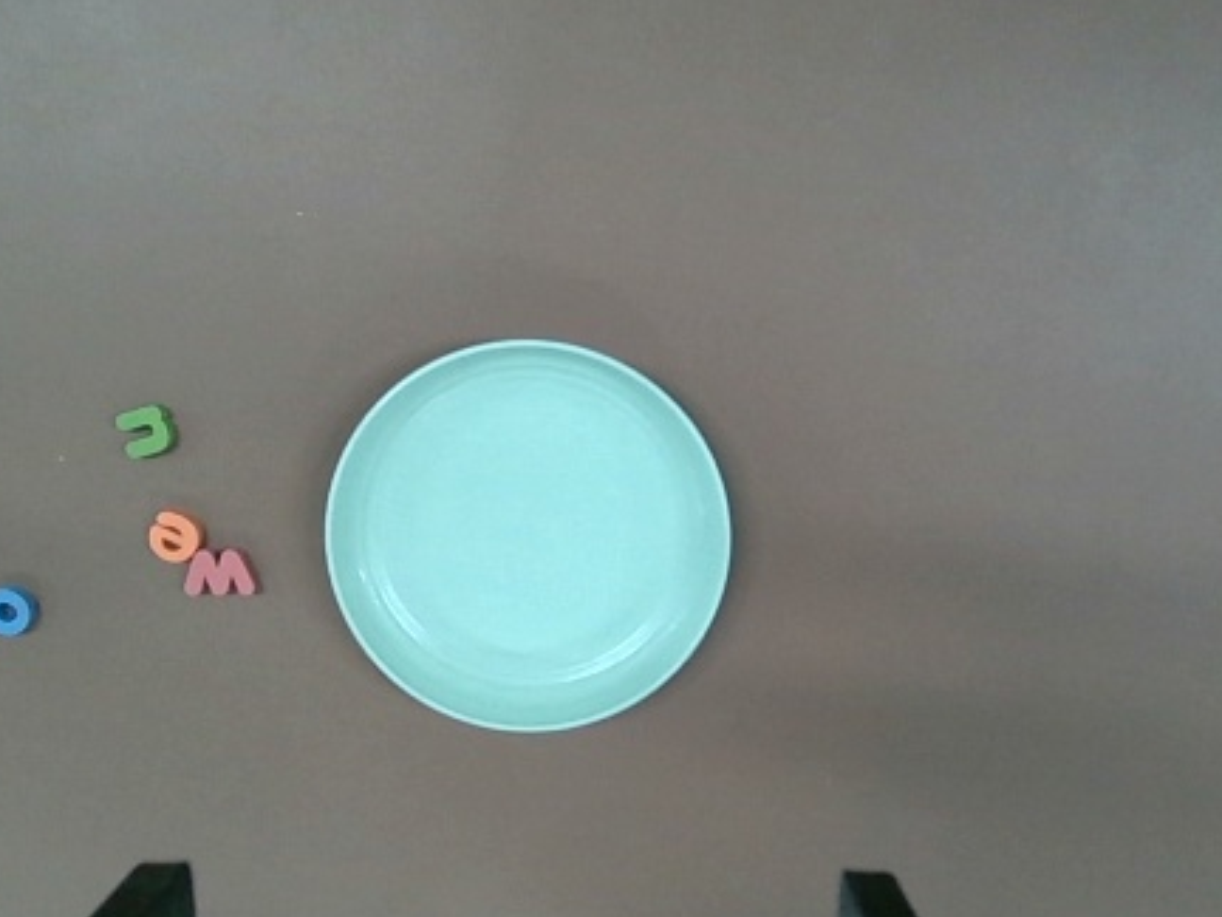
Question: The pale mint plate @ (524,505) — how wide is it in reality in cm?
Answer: roughly 19.8 cm

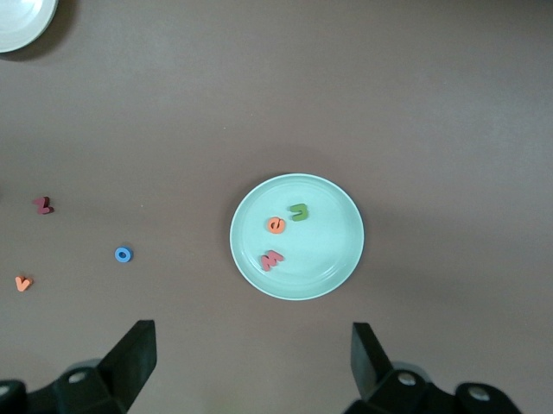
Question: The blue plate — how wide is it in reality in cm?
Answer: roughly 19.8 cm

